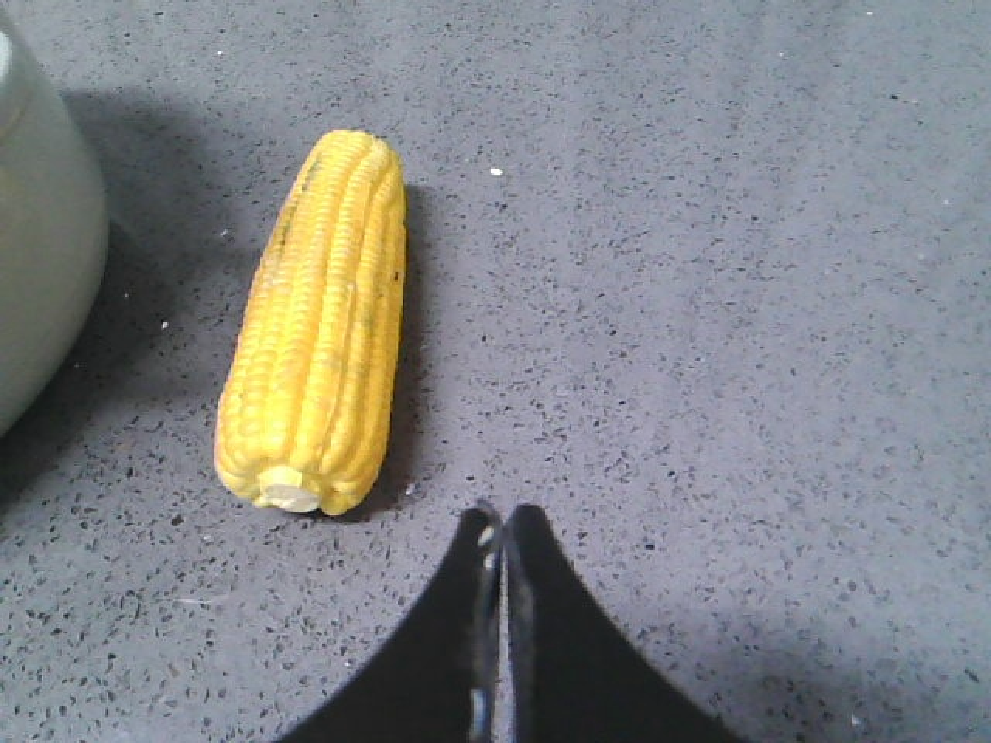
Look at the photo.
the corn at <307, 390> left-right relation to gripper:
left
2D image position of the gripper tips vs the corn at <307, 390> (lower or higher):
lower
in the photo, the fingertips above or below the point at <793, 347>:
below
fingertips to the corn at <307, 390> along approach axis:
101 millimeters
